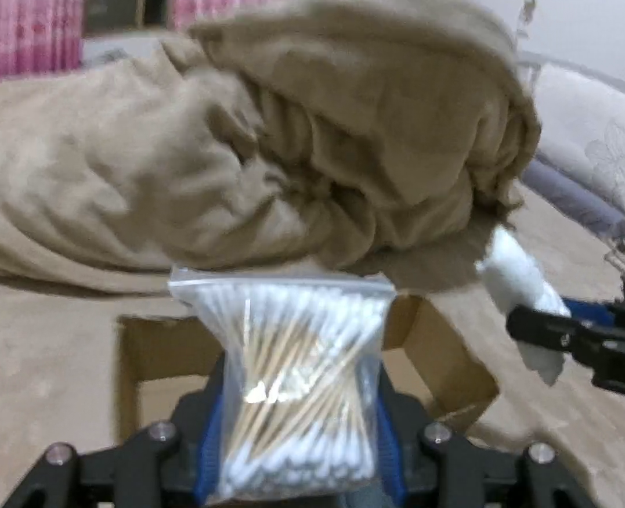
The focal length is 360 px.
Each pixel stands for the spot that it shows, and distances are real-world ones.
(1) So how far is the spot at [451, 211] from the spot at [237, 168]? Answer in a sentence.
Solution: The segment joining the spot at [451, 211] and the spot at [237, 168] has a length of 13.3 inches.
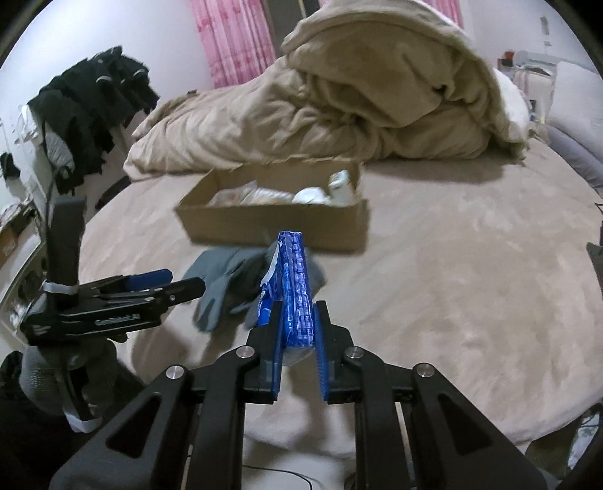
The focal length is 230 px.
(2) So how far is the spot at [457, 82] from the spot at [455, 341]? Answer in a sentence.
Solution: The segment joining the spot at [457, 82] and the spot at [455, 341] has a length of 17.0 inches.
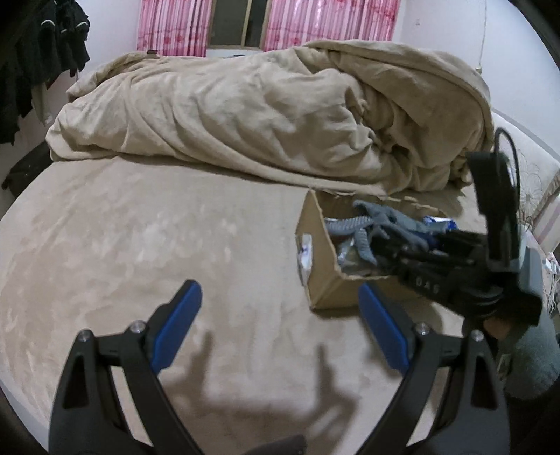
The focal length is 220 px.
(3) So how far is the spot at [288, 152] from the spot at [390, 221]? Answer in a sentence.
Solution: The segment joining the spot at [288, 152] and the spot at [390, 221] has a length of 8.0 inches.
